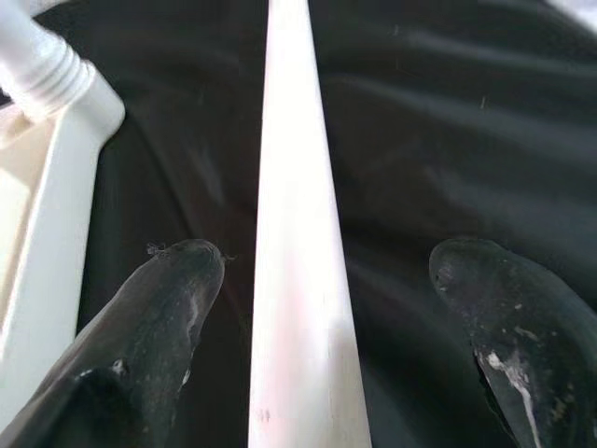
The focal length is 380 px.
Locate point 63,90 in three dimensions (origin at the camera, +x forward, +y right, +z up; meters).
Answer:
(0.231, -0.144, 0.080)

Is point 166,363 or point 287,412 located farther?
point 287,412

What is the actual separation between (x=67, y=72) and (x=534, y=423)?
278 mm

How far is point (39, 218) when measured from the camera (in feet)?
0.591

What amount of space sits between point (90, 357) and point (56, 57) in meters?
0.238

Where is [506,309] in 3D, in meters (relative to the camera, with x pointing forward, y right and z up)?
(0.071, 0.039, -0.017)

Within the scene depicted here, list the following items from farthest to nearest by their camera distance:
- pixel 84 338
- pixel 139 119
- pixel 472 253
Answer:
pixel 139 119, pixel 472 253, pixel 84 338

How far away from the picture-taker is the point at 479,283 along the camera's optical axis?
0.265 ft

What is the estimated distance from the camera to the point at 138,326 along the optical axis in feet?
0.203

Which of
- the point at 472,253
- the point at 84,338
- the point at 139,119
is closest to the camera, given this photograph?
the point at 84,338

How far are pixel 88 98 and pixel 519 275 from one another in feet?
0.854

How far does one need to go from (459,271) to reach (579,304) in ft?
0.089

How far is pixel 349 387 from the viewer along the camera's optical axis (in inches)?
4.49

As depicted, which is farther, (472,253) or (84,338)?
(472,253)

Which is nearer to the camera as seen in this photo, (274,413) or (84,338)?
(84,338)

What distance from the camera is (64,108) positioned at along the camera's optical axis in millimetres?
231

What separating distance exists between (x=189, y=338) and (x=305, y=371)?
0.047 m

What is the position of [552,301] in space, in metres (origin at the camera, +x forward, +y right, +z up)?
(0.064, 0.044, -0.014)

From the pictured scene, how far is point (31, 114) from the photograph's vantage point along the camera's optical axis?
236 millimetres

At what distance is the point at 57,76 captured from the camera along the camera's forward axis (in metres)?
0.227

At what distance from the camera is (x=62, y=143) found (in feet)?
0.715

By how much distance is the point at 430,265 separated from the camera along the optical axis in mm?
106

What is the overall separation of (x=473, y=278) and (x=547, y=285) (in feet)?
0.055
